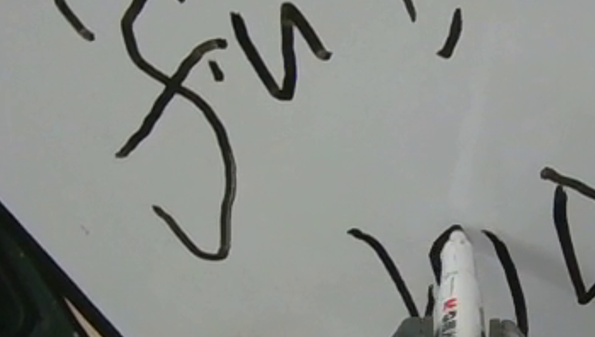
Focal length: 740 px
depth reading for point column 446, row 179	185 millimeters
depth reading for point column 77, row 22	188 millimeters
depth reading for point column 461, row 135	178 millimeters
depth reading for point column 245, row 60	183 millimeters
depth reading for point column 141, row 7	182 millimeters
